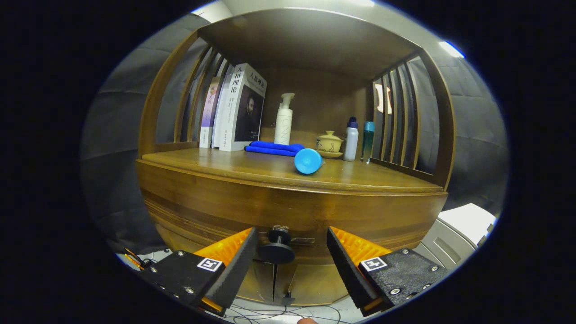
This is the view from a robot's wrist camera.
Can I get the width of the blue cup? (in cm) Format: JSON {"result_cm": 3.3}
Now find how far the blue cup at (x=308, y=160) is from the drawer at (x=288, y=216). (in cm) Format: JSON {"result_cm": 7.5}
How far does the drawer lie from the point of view of this shot? (in cm) Format: JSON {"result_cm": 14.8}
